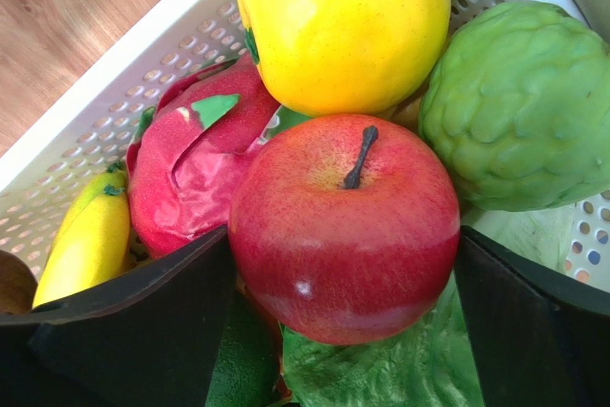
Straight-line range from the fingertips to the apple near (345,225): 4.5 centimeters.
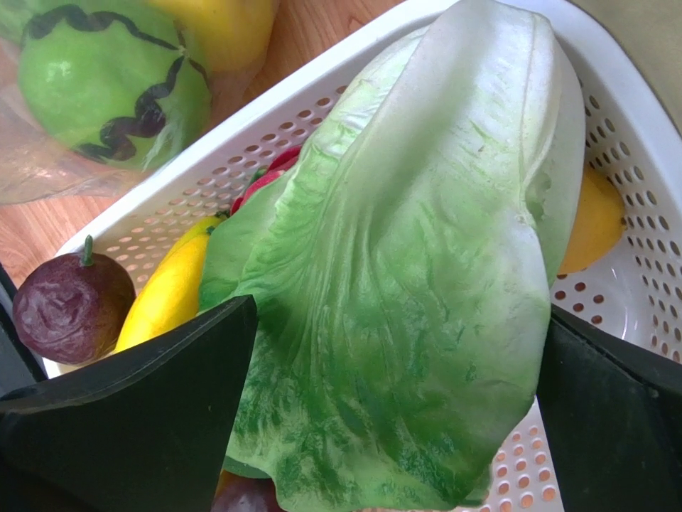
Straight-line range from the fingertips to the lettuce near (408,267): 3.2 centimeters.
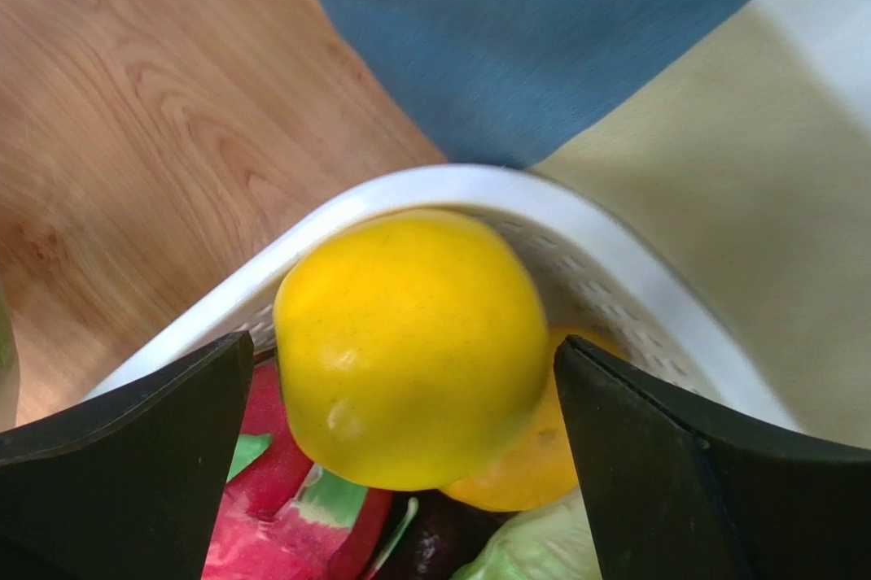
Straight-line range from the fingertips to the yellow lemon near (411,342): 3.6 centimeters.
